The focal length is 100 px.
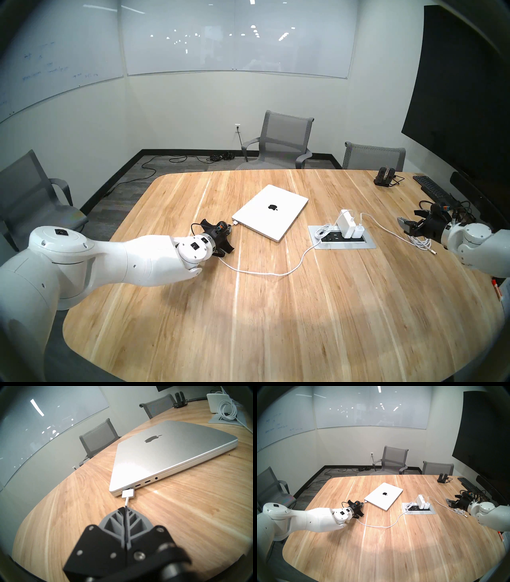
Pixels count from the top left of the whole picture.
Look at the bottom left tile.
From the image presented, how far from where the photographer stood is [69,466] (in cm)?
199.3

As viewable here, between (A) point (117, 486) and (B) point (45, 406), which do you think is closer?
(A) point (117, 486)

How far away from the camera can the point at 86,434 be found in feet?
3.734

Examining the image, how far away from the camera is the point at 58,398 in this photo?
4.823 ft

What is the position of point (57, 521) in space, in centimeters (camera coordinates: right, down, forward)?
(-15.0, 8.4, 19.0)

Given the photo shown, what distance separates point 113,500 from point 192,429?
220 mm

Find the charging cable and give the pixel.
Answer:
(126, 501)

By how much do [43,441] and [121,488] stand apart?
2334mm

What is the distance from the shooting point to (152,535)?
0.066 meters

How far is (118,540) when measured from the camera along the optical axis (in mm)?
69

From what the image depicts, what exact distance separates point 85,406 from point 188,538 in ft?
8.433

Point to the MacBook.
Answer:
(157,451)

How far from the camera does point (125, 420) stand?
2233mm

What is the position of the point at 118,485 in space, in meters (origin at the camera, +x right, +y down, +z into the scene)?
(-0.012, 0.003, 0.153)

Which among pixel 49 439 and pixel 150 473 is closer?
pixel 150 473

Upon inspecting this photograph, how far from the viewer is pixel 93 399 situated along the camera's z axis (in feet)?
5.933

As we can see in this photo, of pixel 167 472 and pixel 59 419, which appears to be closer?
pixel 167 472

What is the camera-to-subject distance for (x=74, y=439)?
1.889 metres

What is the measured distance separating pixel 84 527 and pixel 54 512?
6.41 inches
